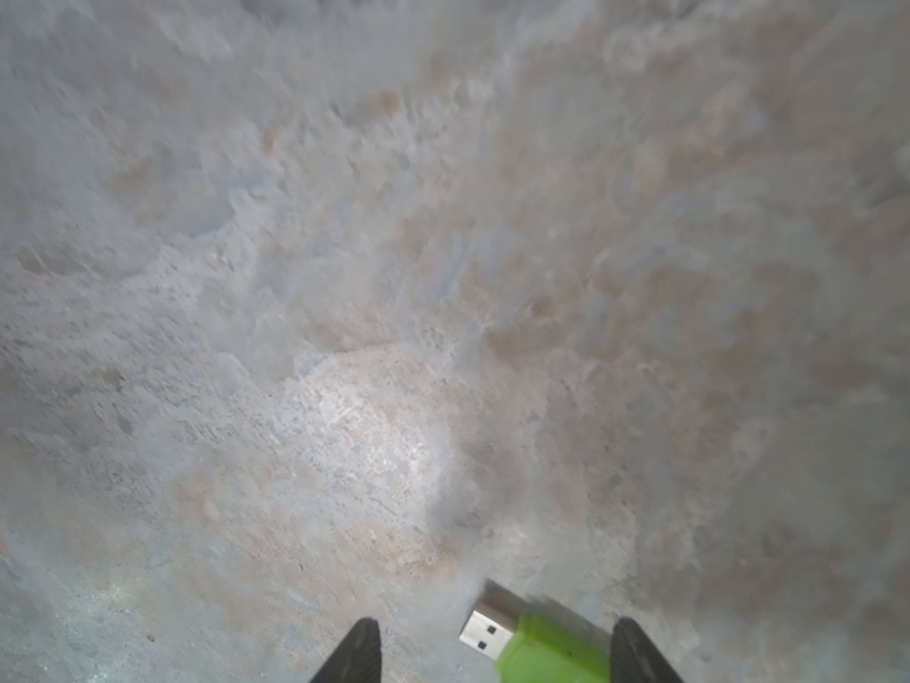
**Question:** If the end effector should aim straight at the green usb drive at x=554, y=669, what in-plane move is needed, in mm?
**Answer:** Adjust 15 mm to the right and 19 mm down.

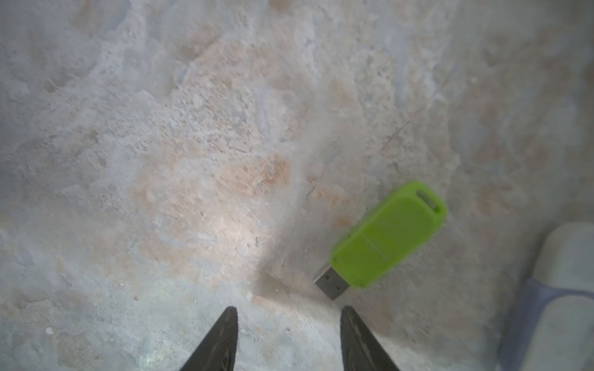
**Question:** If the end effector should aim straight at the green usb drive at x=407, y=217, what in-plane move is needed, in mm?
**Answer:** Adjust 42 mm to the right and 48 mm up.

